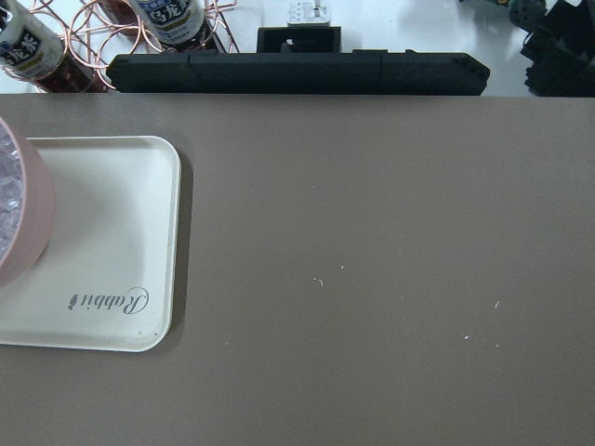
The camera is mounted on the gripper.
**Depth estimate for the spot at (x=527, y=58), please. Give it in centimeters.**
Depth: 54.1 centimeters.

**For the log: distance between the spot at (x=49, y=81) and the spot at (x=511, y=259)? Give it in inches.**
Around 21.5 inches, point to point.

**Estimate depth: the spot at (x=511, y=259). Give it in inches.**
Roughly 16.2 inches.

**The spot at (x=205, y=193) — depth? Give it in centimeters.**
Estimated at 45.2 centimeters.

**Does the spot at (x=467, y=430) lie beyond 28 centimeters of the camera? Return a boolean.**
true

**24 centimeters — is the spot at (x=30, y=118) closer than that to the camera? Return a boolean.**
false

